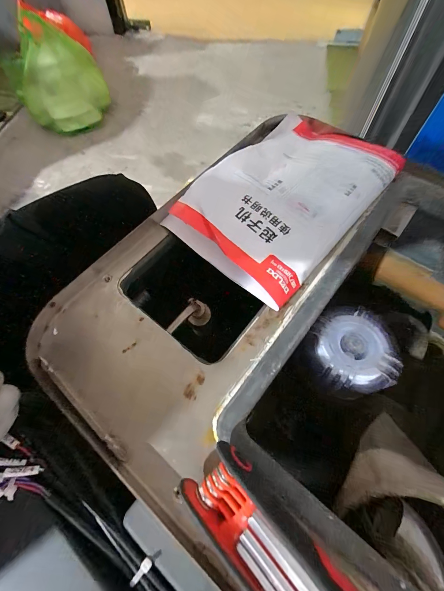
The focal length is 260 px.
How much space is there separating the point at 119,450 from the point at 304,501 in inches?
4.49

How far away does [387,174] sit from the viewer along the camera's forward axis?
0.825ft

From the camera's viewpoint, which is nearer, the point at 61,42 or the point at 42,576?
the point at 42,576

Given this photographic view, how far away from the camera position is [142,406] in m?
0.178

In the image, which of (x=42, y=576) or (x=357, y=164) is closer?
(x=42, y=576)

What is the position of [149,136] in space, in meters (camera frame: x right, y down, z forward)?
(-0.380, -0.829, 1.377)

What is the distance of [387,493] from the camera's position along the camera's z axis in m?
0.189

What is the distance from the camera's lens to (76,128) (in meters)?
1.339

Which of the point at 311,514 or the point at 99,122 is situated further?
the point at 99,122

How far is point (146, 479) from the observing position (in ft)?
0.529

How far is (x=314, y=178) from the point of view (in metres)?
0.239

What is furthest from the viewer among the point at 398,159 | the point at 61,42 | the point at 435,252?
the point at 61,42

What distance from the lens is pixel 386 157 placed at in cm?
25.6

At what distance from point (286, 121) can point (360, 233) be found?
0.163 meters

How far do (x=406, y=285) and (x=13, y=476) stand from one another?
0.429 metres

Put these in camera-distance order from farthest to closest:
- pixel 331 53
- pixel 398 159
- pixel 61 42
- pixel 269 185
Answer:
pixel 331 53, pixel 61 42, pixel 398 159, pixel 269 185

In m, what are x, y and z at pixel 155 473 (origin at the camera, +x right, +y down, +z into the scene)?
(-0.041, 0.110, 0.163)

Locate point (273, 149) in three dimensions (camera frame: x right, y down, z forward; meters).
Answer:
(0.051, -0.147, 0.267)

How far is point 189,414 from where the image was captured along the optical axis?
0.178 meters

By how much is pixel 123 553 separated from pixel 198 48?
199.0cm

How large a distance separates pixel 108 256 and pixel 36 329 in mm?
79

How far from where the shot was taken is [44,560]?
0.540 ft

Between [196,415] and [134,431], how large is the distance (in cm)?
4.0
